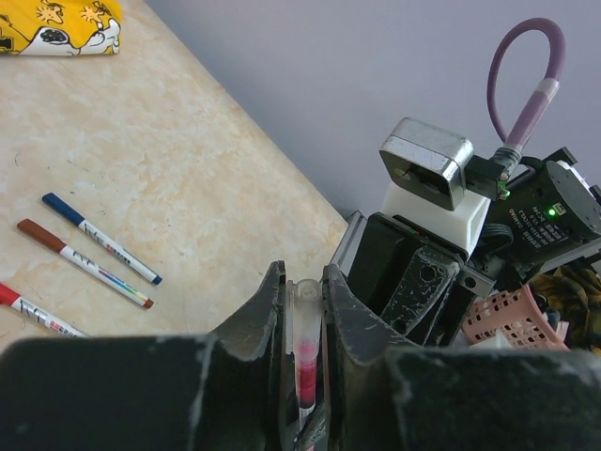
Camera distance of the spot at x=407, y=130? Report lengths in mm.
That's 184 mm.

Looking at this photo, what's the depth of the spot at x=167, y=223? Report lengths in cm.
Close to 45.4 cm.

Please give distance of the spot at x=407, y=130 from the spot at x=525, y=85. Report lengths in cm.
The distance is about 55.3 cm.

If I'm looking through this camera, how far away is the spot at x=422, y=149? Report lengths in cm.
It's 17.7 cm away.

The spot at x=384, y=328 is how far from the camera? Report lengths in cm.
The depth is 8.5 cm.

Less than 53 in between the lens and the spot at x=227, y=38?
yes

